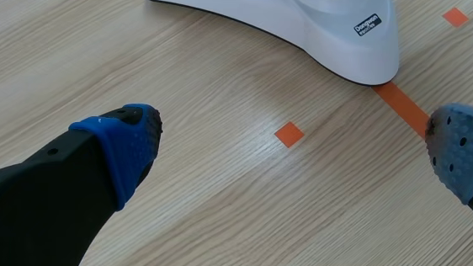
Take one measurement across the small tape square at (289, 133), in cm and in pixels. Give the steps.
Physical span ≈ 2.0 cm
Edges: (281, 142), (297, 126)
Span in pixels = sqrt((297 - 281)^2 + (142 - 126)^2) = 23 px
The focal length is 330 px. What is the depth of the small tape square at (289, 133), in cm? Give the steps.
Distance from the camera = focal length * physical span / span in pixels = 330 * 2.0 / 23 = 28.7 cm
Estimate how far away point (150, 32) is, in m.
0.37
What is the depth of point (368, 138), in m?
0.29
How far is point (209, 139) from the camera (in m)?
0.31
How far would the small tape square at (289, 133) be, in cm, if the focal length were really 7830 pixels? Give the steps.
Distance from the camera = focal length * physical span / span in pixels = 7830 * 2.0 / 23 = 680.9 cm
